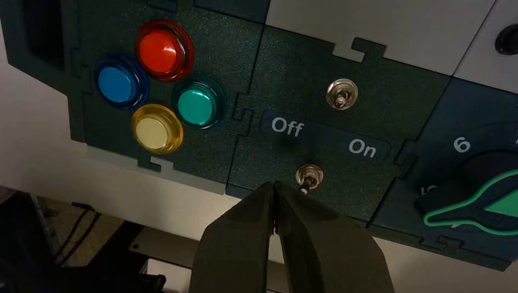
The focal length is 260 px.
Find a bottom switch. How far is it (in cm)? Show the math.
Pixel: (308, 177)
Edge pixels: (302, 165), (316, 188)
Span in the image = sqrt((316 - 302)^2 + (188 - 165)^2) = 27 px
True span ≈ 1.8 cm
Depth = focal length * true span / span in the image = 260 * 1.8 / 27 = 17.3 cm
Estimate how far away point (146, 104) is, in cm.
15.7
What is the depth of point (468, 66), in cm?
12.9
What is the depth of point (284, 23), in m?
0.132
